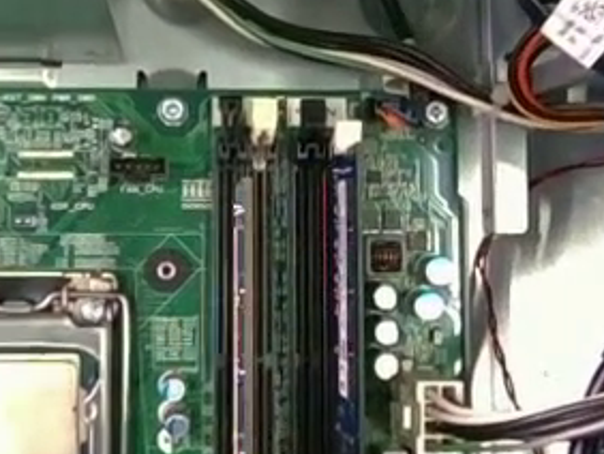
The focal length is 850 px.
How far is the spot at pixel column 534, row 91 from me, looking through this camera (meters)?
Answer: 0.220 meters.
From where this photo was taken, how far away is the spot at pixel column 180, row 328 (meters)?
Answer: 0.227 meters.
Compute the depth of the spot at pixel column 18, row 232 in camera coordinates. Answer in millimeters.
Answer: 221 millimeters.
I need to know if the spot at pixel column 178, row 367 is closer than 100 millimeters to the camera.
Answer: No.
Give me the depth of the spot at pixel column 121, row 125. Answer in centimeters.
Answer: 22.6 centimeters.
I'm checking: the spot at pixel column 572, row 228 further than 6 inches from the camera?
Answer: Yes.
